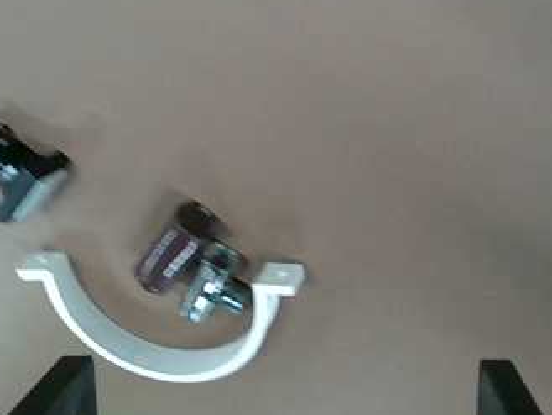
Q: How far ahead of the fingertips, along the gripper's axis, is the white clip at <168, 365>?
A: Something like 288 millimeters.
Q: How big is the sideways gap from the hand to the white clip at <168, 365>, and which way?
A: About 103 millimeters to the left.
